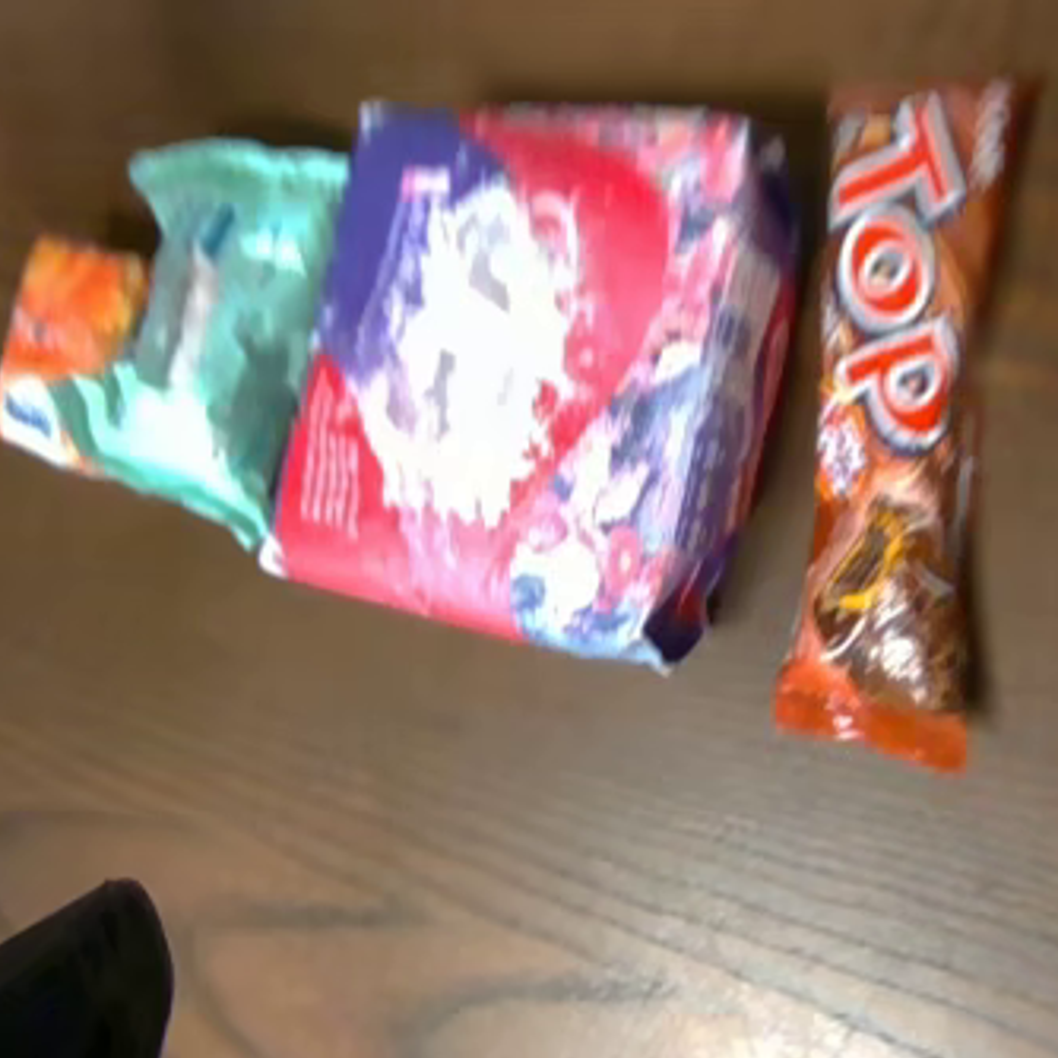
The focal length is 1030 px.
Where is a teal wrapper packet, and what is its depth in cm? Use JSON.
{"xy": [194, 400], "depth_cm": 31.2}
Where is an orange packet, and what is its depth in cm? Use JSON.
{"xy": [926, 140], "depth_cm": 25.4}
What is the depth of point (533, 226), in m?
0.24
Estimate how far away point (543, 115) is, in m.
0.26
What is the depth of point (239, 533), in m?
0.34
